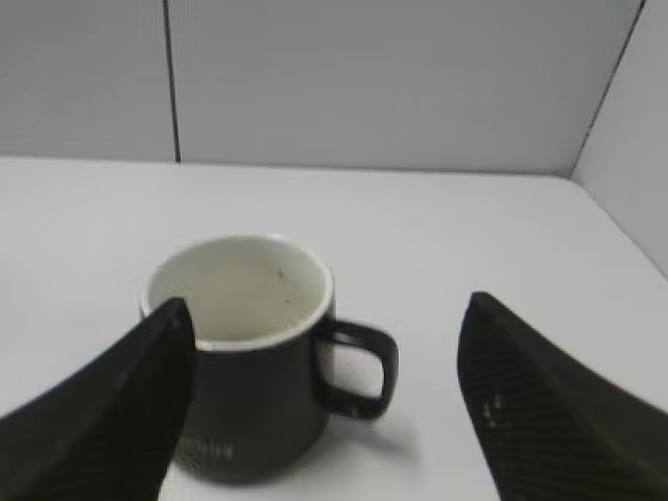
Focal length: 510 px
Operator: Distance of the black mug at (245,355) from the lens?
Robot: It's 18.8 centimeters away.
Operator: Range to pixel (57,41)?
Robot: Roughly 42.0 centimeters.
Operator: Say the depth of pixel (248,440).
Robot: It's 21.1 centimeters away.
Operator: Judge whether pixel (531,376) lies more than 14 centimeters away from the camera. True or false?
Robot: False
